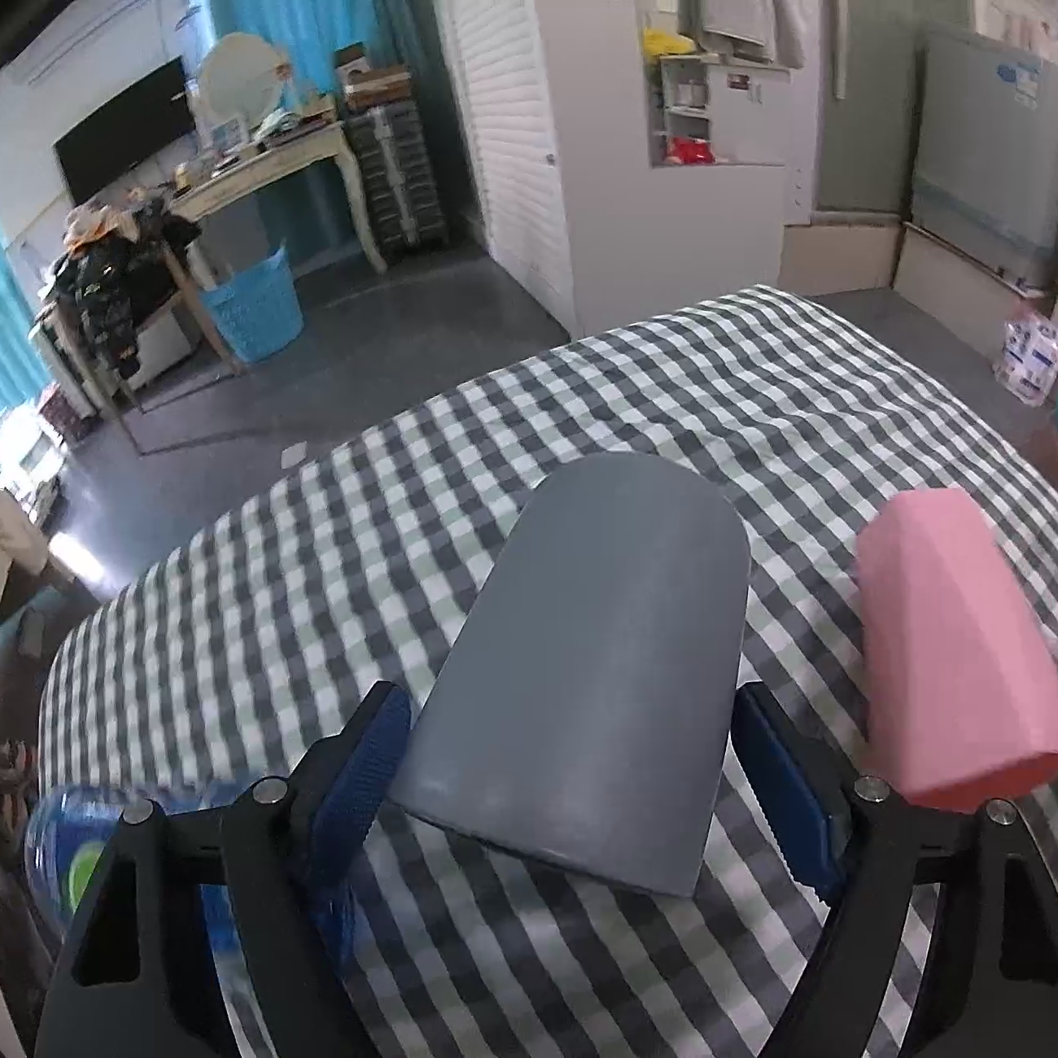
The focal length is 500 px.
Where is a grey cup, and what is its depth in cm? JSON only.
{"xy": [596, 668], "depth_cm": 9.2}
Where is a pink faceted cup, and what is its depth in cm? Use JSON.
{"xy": [963, 644], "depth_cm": 8.5}
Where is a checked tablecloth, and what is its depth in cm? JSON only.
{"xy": [670, 391], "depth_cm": 23.2}
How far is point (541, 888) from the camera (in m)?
0.12
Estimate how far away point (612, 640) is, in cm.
9.5
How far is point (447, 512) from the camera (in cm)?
20.5
